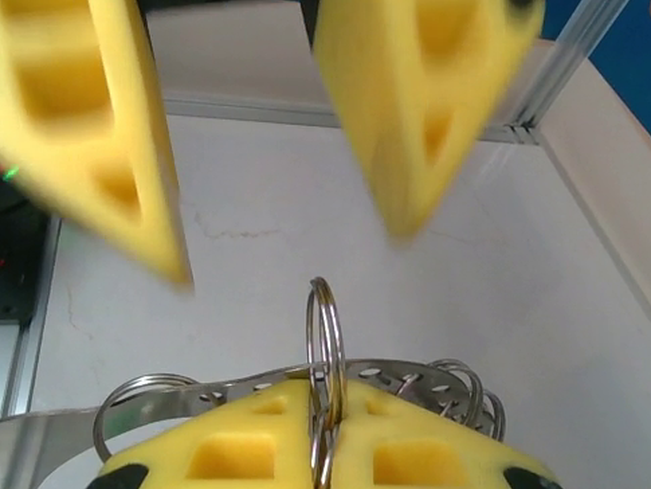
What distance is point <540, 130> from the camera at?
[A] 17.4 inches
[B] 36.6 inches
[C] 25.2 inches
B
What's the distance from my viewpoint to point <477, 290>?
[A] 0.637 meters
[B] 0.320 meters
A
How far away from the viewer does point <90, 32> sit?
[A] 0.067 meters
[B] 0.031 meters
A
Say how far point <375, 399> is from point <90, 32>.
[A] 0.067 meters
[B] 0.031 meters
A
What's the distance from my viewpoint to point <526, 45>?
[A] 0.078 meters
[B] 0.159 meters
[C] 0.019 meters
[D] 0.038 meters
A
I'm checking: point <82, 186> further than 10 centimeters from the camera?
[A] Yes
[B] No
B
